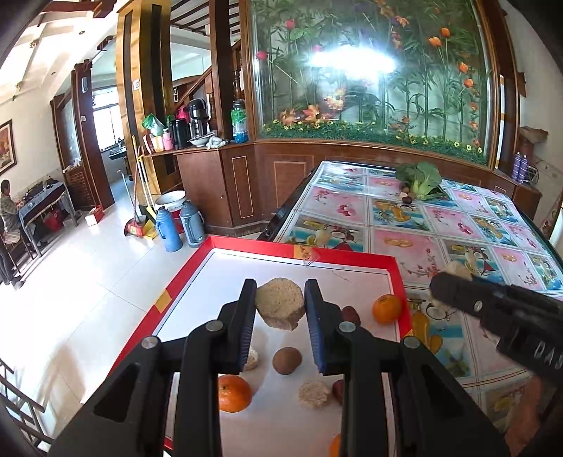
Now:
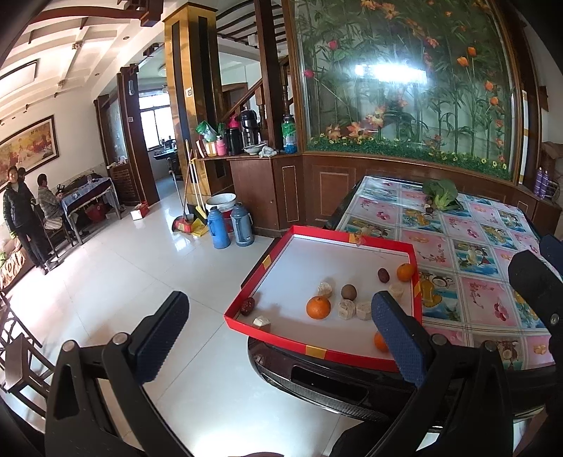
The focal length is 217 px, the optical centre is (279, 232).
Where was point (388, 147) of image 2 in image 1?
[350, 131]
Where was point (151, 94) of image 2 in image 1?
[108, 91]
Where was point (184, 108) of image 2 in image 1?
[132, 101]
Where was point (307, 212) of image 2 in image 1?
[262, 205]
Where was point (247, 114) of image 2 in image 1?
[196, 104]
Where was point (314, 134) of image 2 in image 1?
[267, 120]
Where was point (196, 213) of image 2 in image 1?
[148, 214]
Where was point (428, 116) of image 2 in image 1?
[395, 98]
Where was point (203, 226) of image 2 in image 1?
[155, 228]
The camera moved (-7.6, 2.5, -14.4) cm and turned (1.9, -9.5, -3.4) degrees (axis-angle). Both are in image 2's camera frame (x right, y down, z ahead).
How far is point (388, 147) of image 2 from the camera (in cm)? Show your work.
In image 1: (350, 131)
Lens distortion: too large to triangulate
Depth by eye ≈ 128.2 cm
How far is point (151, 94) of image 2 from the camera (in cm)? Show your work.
In image 1: (108, 91)
Lens distortion: too large to triangulate
Depth by eye ≈ 366.2 cm
